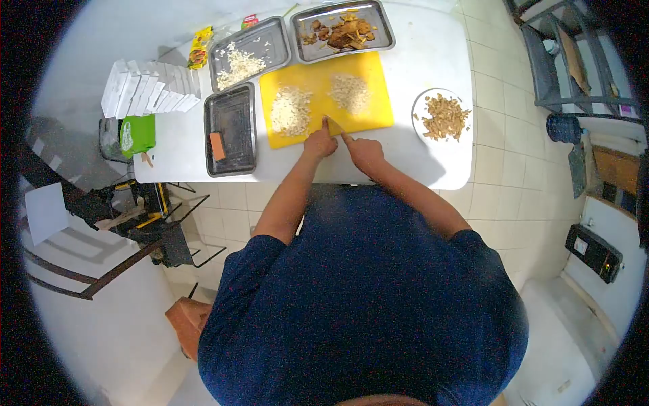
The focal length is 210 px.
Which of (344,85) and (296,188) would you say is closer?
(296,188)

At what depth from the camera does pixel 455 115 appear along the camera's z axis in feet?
1.953

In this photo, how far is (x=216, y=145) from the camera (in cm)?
71.5

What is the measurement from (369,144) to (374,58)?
1.185ft

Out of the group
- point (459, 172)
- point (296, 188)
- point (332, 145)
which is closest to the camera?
point (296, 188)

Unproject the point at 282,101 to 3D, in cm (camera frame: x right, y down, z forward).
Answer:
(-18.5, -34.6, 63.4)

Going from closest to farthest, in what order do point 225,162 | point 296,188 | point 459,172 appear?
point 296,188, point 459,172, point 225,162

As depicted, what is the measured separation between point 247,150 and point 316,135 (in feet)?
1.024

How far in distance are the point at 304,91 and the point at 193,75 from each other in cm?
55.0

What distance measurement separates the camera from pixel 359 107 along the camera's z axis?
63.5 centimetres

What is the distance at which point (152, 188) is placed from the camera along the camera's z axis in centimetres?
142.0

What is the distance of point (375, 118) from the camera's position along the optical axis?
0.654 metres

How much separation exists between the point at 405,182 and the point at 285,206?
0.274m

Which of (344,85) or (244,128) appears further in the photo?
(244,128)

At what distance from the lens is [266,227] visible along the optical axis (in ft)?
1.243

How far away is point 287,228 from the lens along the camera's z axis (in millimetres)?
376

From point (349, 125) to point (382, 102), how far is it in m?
0.143

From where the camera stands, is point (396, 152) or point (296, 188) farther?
point (396, 152)

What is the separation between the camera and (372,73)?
61.4 cm

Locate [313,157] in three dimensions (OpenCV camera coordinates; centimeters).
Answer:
(-5.8, -11.3, 51.5)

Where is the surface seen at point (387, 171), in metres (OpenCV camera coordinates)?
(0.123, -0.074, 0.488)

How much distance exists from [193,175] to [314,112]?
0.588 m

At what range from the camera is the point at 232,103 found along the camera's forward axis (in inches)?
26.21
